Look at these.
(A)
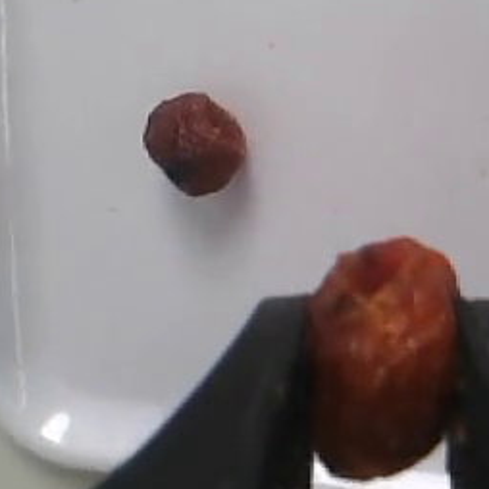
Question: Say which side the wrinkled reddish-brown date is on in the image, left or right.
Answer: right

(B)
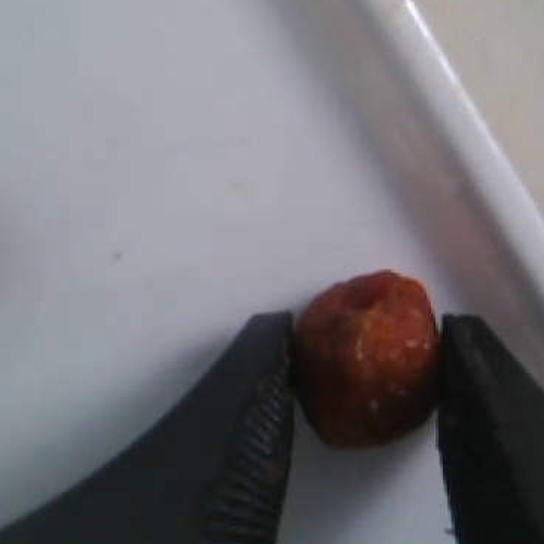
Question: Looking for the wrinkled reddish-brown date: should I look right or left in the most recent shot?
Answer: right

